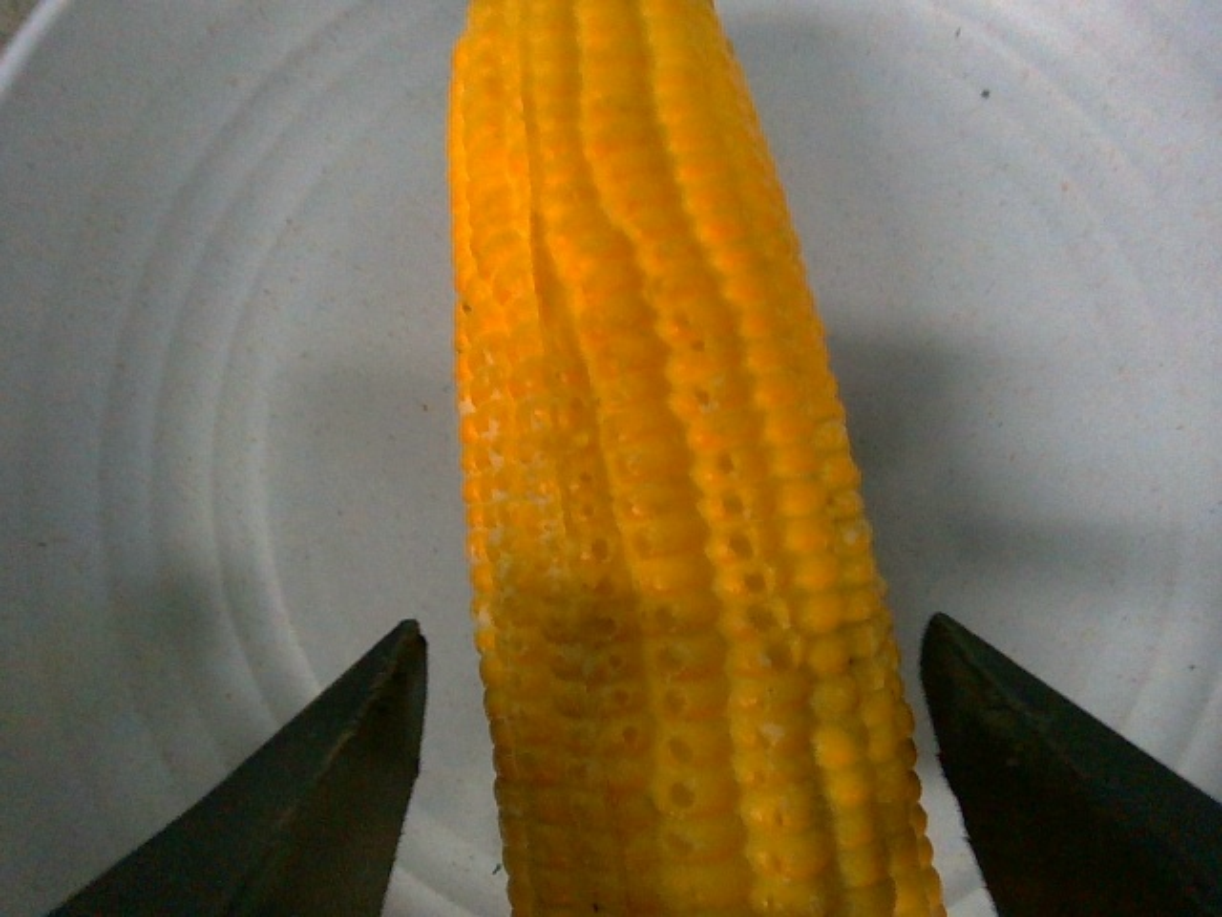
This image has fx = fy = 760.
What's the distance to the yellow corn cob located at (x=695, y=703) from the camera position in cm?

around 7.9 cm

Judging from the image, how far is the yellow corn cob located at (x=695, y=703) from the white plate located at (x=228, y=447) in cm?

around 8.9 cm

